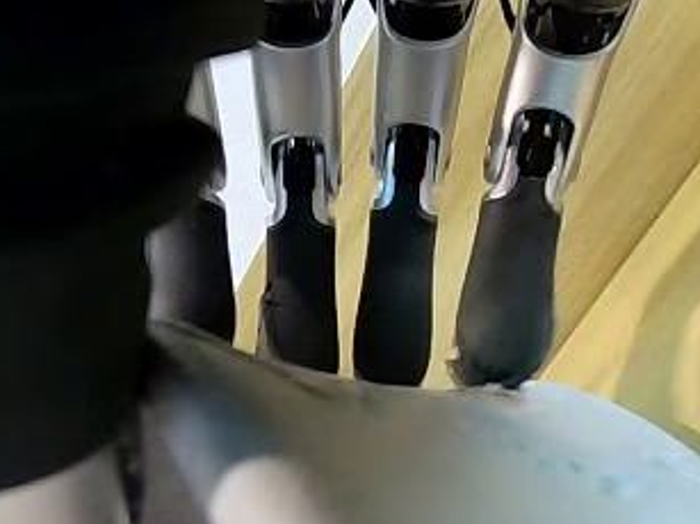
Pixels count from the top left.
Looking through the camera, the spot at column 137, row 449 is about 0.073m away.
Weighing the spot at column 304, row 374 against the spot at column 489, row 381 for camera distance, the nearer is the spot at column 304, row 374.
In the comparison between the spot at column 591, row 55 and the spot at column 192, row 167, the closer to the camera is the spot at column 192, row 167.
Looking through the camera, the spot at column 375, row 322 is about 0.143m away.
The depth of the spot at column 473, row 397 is 0.106m.
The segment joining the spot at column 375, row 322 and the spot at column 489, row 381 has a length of 0.027m.
